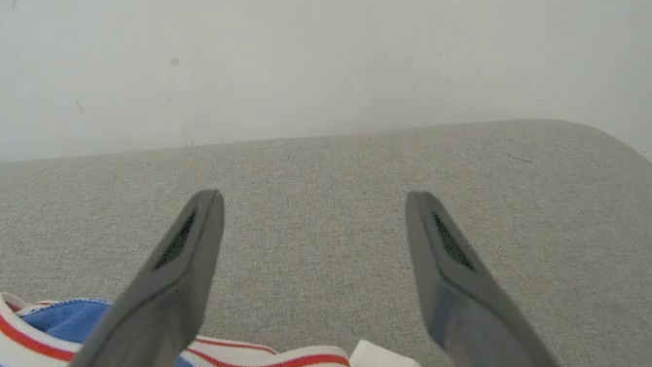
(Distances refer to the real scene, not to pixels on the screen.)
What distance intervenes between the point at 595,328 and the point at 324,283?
0.15 metres

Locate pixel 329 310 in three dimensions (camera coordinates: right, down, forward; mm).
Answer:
(2, 74, 282)

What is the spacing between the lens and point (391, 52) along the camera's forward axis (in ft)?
1.80

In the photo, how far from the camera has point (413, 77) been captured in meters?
0.57

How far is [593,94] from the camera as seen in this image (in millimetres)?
595

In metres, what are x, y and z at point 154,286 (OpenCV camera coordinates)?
(-0.030, 0.018, 0.085)

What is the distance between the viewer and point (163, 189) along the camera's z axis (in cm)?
40.3

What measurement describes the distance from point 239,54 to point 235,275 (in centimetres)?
31.6

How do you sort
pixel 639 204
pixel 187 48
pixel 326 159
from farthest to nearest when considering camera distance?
pixel 187 48 → pixel 326 159 → pixel 639 204

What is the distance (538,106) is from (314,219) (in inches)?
15.13

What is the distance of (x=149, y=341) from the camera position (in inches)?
3.01

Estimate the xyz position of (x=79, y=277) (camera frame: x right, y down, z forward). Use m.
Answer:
(-0.159, 0.061, 0.305)

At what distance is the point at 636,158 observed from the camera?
42.1cm

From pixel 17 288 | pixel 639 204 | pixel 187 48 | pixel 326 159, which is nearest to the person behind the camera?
pixel 17 288

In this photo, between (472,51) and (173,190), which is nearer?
(173,190)

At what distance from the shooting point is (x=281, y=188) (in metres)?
0.40

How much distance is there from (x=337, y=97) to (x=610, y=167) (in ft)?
0.98

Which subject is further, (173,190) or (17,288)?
(173,190)

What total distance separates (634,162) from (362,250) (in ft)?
0.87

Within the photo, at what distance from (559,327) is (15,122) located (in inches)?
24.10

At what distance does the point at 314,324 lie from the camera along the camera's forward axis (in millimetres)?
272

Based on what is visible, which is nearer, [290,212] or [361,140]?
[290,212]

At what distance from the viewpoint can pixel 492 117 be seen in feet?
1.98
